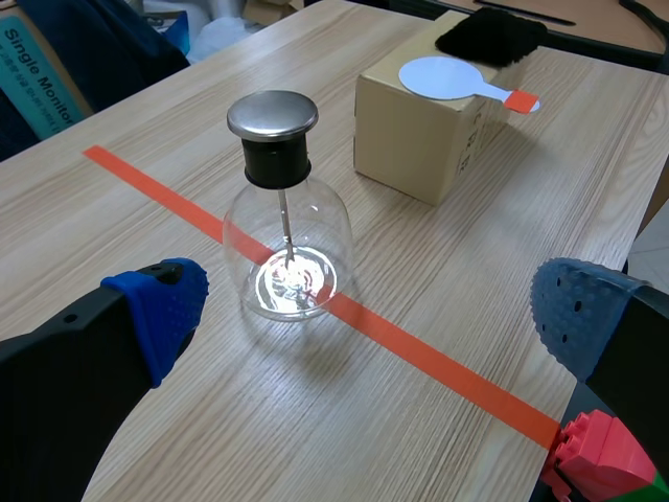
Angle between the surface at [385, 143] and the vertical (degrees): 2
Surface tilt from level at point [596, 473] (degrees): 83
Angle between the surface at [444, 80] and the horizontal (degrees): 7
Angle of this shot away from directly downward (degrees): 40
